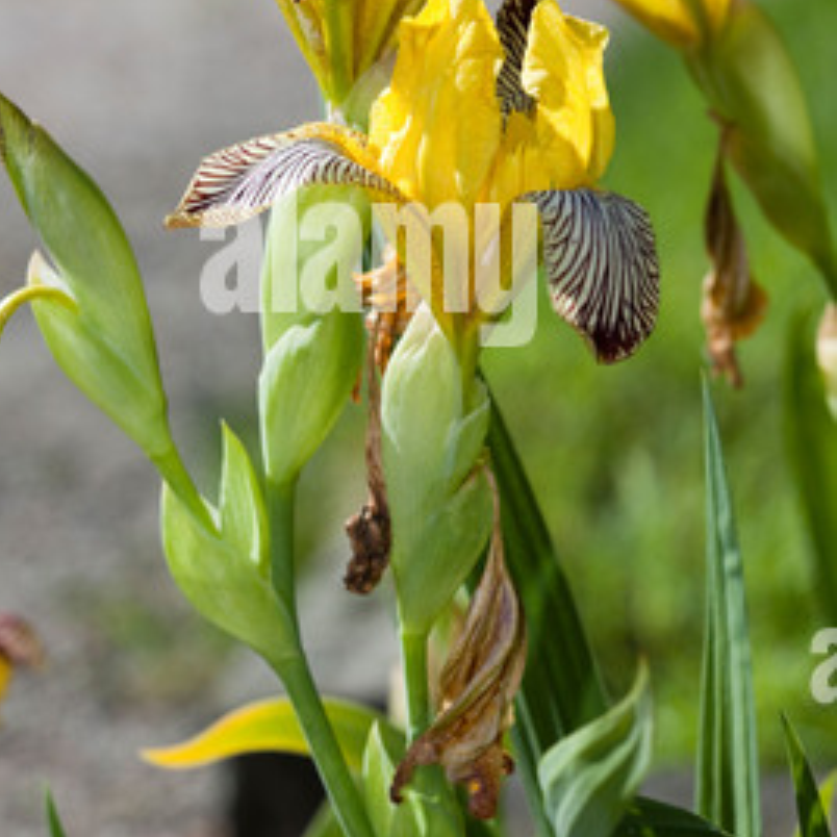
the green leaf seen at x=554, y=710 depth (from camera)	46.0 centimeters
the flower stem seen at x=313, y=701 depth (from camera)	41.1 centimeters
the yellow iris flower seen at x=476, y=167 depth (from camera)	39.3 centimeters
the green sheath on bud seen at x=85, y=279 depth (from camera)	40.8 centimeters
